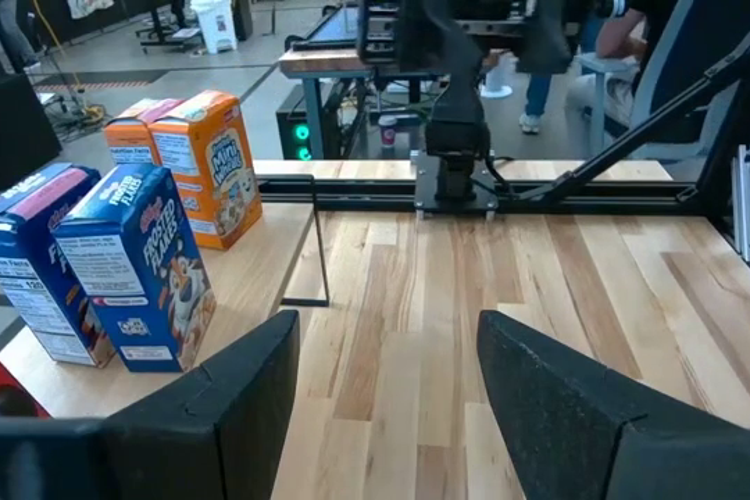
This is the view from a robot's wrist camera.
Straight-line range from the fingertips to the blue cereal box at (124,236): 190 millimeters.
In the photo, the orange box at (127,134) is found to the left of the gripper.
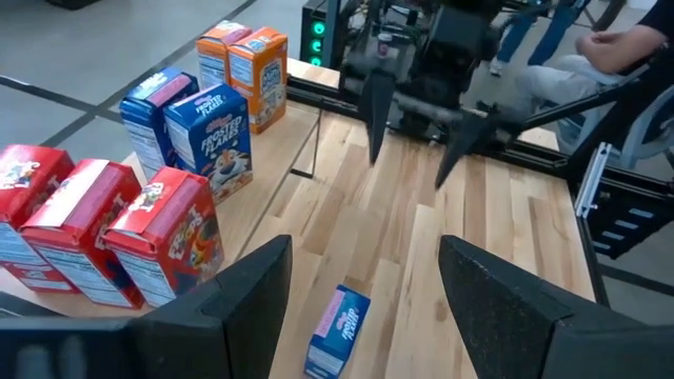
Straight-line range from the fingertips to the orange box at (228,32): 422 millimeters.
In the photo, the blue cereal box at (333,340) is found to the left of the gripper.
